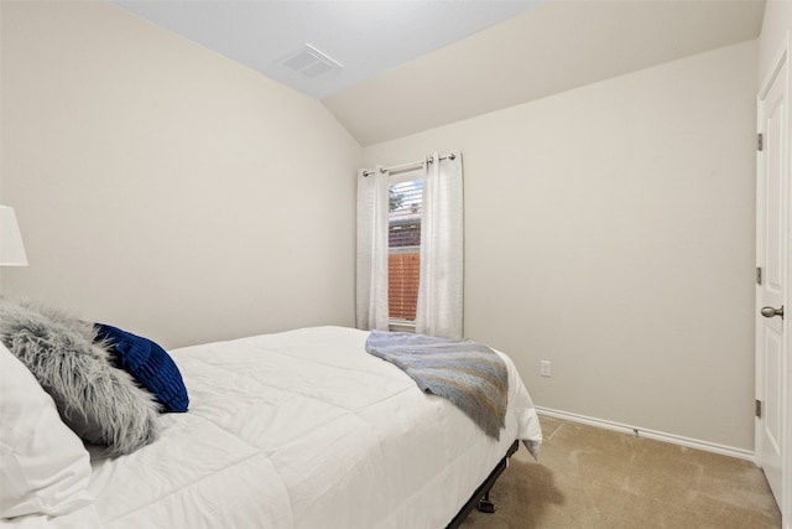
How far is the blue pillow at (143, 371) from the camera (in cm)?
119.1
